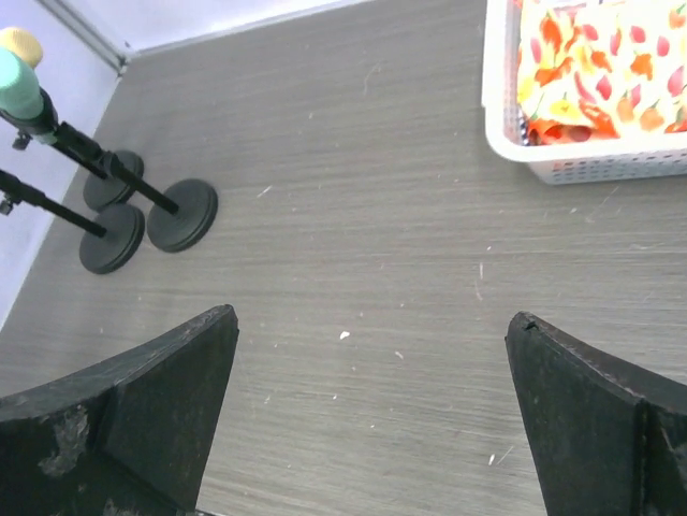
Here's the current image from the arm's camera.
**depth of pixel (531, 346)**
12.1 cm

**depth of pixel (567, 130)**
38.8 cm

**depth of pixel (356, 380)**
45.3 cm

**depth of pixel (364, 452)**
42.1 cm

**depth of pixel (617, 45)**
42.8 cm

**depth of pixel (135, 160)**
75.7 cm

